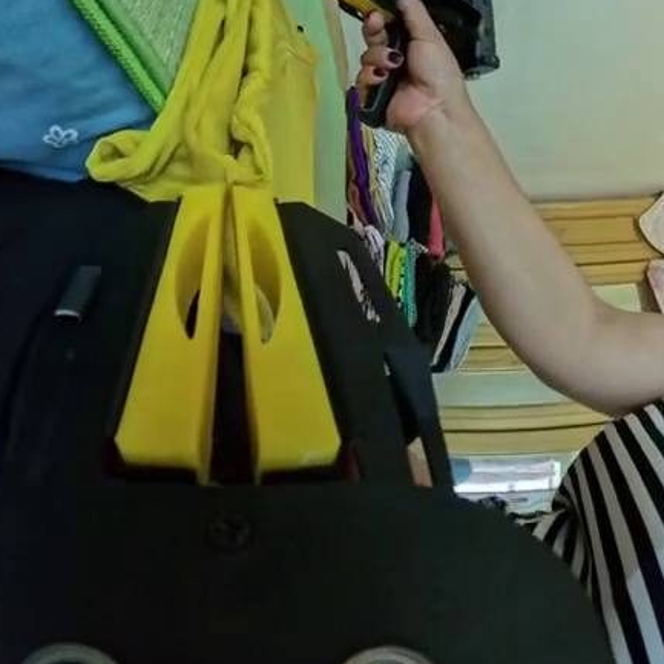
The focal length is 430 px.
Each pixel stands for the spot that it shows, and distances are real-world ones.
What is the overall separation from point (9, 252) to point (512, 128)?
211.0cm

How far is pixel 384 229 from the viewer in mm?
1511

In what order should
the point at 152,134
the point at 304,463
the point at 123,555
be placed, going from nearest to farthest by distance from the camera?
the point at 123,555 < the point at 304,463 < the point at 152,134

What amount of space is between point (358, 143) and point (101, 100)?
4.064 ft

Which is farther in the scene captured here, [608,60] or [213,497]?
[608,60]

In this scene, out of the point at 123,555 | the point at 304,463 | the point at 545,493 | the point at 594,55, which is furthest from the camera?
the point at 545,493

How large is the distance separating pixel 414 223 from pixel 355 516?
1.982 metres

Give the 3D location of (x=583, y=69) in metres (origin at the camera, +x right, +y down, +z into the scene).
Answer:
(1.110, -0.965, 1.443)

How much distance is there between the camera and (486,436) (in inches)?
85.74

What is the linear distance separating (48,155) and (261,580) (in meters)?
0.307

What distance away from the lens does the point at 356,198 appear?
53.95 inches

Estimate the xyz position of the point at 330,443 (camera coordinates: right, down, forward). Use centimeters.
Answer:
(0.0, 1.9, 7.3)

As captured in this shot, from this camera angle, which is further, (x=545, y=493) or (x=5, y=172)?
(x=545, y=493)

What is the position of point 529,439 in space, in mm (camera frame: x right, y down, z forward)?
(1004, 577, 2150)

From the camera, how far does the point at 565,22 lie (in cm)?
123.0

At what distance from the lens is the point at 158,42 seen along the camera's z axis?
215 mm

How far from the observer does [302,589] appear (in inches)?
2.10

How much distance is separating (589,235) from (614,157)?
45.2cm

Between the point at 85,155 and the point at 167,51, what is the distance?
0.312 ft

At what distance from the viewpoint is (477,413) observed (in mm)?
2206

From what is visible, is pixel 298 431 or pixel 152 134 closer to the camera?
pixel 298 431

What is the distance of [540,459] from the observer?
2.146 m

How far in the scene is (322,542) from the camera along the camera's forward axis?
57 millimetres
